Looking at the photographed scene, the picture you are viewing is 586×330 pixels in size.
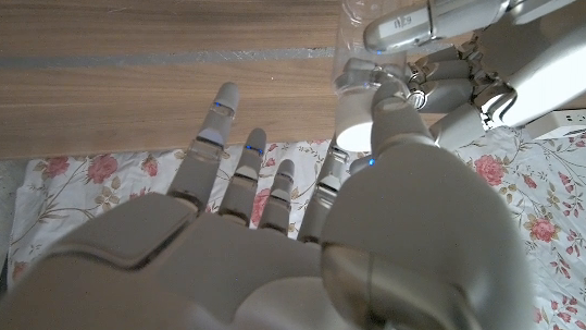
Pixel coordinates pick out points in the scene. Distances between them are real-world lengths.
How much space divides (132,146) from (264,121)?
288 millimetres

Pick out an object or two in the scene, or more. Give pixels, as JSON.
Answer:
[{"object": "clear medicine bottle", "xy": [370, 10]}, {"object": "white cap", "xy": [352, 121]}]

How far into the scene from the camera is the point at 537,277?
1.814 ft

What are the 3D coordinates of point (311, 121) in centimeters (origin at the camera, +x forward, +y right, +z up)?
(51.8, 4.0, 8.5)

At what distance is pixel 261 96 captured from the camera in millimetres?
425

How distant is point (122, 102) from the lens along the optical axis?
395 mm

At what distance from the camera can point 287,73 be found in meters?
0.38

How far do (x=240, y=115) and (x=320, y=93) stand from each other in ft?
0.51

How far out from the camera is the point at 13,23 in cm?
26.6

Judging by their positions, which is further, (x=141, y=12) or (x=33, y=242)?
(x=33, y=242)

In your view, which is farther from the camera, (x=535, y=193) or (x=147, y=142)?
(x=535, y=193)

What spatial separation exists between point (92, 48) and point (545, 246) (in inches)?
37.95

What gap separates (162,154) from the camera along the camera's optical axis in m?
0.56

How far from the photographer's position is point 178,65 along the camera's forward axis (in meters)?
0.34

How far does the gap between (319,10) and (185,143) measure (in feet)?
1.24

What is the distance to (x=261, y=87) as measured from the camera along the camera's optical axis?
0.41 m

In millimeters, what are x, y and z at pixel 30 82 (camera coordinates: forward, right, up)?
(336, -357, 104)

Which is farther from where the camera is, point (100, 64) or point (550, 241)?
point (550, 241)
